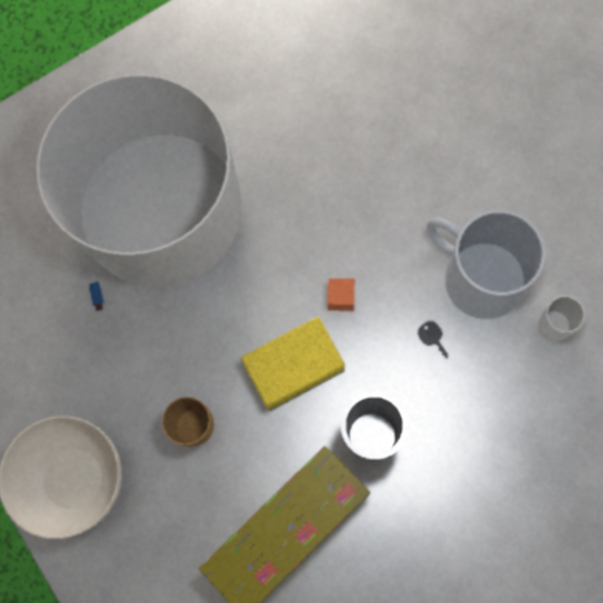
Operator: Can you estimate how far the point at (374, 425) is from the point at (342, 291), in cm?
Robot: 14
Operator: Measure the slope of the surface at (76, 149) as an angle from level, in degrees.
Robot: 88
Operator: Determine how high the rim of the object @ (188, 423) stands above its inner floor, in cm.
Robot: 5
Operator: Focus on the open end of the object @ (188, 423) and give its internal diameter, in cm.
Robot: 5
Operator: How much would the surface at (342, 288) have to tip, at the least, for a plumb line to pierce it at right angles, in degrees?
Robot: 0
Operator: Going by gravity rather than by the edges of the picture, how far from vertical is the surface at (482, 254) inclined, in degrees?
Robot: 90
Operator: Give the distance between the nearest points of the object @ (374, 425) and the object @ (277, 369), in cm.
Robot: 4
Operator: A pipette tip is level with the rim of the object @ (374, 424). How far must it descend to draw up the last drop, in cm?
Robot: 9
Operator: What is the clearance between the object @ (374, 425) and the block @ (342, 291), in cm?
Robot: 11
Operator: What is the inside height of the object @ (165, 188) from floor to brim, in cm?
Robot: 12
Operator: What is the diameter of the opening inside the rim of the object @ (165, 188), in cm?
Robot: 18
